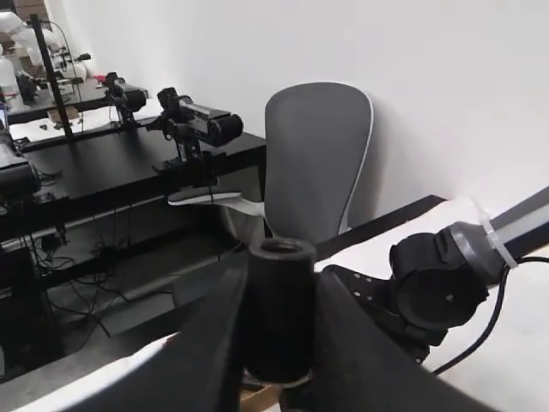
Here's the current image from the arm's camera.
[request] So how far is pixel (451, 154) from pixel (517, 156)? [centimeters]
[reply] 15.0 cm
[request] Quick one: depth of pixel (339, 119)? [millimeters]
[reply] 1157 mm
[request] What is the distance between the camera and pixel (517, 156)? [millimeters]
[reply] 868 mm
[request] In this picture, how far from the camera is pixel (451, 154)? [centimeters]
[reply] 99.3 cm
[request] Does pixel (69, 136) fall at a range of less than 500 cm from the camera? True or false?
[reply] True
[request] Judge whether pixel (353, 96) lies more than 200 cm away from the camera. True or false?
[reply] False
